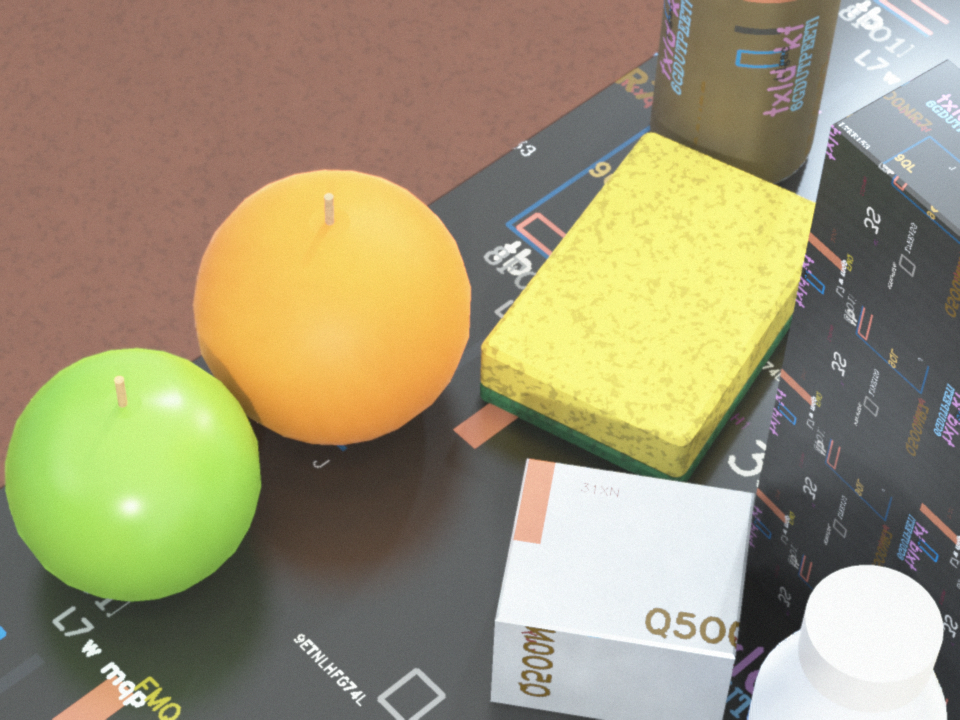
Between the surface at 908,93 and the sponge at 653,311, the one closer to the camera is the surface at 908,93.
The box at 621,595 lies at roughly 599 millimeters from the camera.
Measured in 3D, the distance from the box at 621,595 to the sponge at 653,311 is 112 millimeters.
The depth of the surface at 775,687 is 528 millimeters.
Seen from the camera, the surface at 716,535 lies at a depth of 611 millimeters.
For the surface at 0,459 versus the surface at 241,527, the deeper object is the surface at 0,459.
